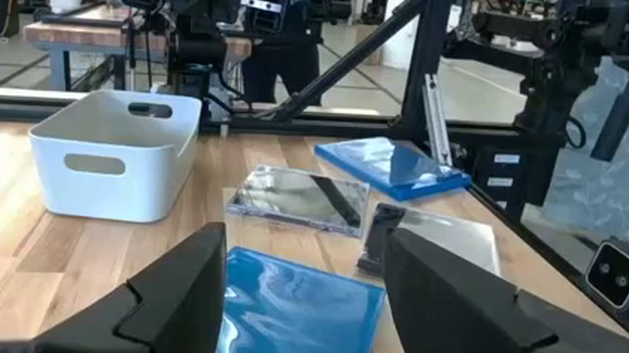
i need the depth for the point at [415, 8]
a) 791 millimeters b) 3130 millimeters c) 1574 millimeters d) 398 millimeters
a) 791 millimeters
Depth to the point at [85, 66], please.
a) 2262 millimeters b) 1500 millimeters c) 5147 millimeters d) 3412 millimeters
a) 2262 millimeters
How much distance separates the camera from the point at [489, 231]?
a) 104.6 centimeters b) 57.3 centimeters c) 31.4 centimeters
b) 57.3 centimeters
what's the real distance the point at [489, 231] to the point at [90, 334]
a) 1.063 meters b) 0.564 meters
b) 0.564 meters
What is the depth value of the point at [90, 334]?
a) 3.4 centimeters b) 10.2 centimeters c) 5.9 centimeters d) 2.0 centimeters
c) 5.9 centimeters
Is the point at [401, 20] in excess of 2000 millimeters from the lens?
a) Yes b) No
b) No
